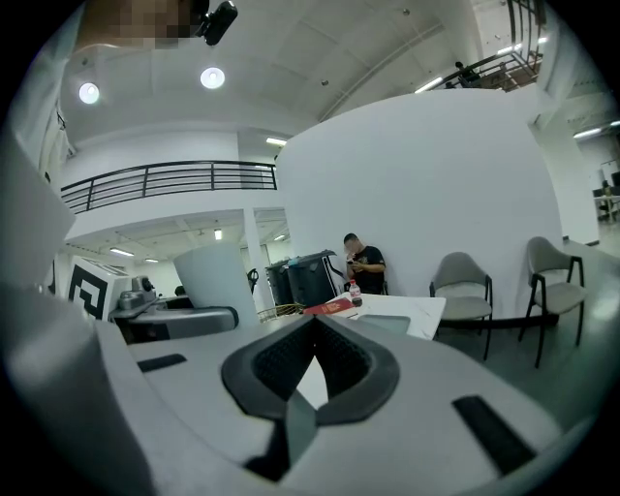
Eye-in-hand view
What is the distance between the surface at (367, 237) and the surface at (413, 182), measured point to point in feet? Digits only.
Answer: 2.7
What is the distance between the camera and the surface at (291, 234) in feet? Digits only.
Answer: 10.6
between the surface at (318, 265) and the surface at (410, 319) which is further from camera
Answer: surface at (318, 265)
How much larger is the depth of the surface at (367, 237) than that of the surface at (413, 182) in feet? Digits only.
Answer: 1.8
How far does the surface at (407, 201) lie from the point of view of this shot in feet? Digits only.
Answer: 4.2
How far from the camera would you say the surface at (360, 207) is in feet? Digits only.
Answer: 5.7
